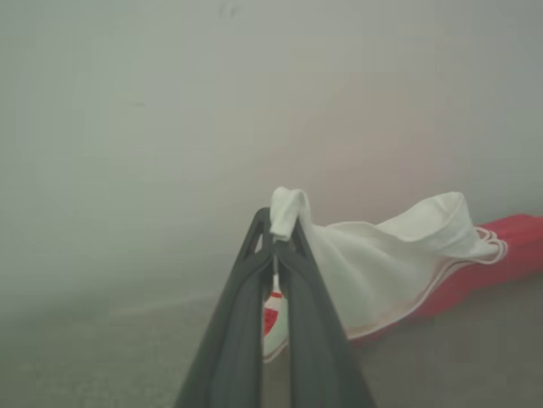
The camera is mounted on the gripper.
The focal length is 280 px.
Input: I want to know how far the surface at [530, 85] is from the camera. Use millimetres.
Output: about 374 mm
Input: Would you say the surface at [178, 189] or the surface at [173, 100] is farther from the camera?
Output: the surface at [178, 189]
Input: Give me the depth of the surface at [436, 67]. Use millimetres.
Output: about 346 mm
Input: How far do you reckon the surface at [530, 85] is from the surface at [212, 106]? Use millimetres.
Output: about 467 mm
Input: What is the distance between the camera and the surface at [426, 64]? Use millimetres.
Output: about 343 mm
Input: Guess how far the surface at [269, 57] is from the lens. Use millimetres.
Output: about 316 mm
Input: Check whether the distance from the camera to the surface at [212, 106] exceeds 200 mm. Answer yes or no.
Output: yes
